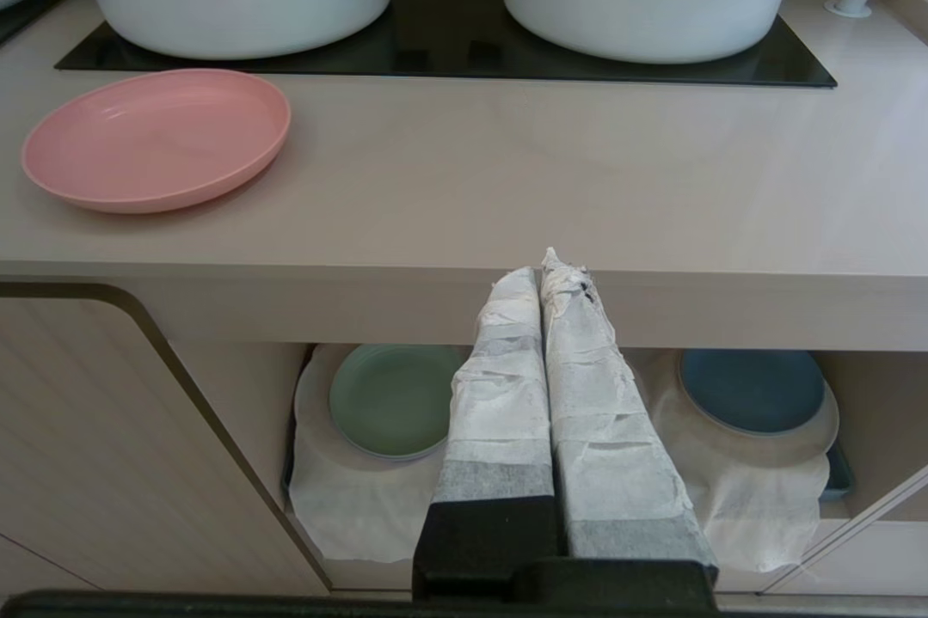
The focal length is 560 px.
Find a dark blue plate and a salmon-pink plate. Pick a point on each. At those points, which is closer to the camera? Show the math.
Dark blue plate: at (752, 391), depth ≈ 82.8 cm
Salmon-pink plate: at (156, 139), depth ≈ 47.2 cm
Compare the depths: 47.2 < 82.8
Closer to the camera: salmon-pink plate
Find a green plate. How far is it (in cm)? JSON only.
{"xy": [393, 399], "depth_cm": 81.1}
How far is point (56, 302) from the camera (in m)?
0.41
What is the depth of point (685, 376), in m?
0.83
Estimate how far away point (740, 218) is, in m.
0.43
